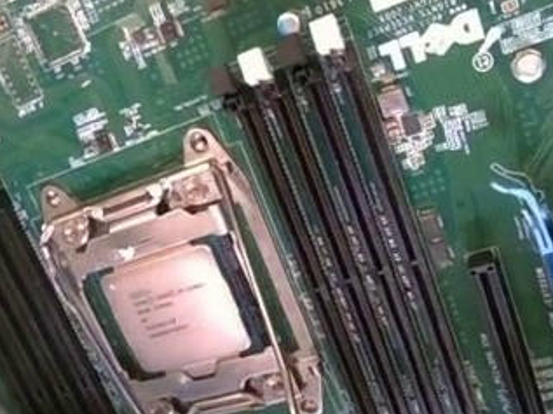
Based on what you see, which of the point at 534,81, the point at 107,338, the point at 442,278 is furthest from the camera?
the point at 107,338

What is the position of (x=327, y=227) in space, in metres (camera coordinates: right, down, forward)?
(0.015, 0.006, 0.203)

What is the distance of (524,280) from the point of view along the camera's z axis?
0.20 meters

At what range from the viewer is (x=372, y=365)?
0.21 meters

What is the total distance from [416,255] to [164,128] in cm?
8.4

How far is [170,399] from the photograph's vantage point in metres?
0.23

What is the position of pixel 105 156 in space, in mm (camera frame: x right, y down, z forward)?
(-54, -16, 217)

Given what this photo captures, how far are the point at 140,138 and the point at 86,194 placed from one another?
28 millimetres

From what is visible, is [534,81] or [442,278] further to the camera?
[442,278]

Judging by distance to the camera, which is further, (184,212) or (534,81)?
(184,212)

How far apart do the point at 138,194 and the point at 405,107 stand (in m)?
0.08

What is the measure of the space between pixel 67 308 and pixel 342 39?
0.13 metres

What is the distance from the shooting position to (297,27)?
184 millimetres

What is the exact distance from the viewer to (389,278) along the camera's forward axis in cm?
20.2

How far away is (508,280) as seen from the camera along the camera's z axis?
200 mm

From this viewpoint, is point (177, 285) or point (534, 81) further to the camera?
point (177, 285)

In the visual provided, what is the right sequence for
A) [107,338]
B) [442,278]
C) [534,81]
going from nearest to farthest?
[534,81] < [442,278] < [107,338]

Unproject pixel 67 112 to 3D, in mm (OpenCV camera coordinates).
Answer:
(-65, -29, 215)

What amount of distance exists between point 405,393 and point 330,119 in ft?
0.30

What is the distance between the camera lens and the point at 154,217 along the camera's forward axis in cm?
21.2

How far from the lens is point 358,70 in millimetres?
188

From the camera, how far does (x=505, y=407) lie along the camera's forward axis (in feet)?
0.70

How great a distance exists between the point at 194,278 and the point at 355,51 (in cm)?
8.2
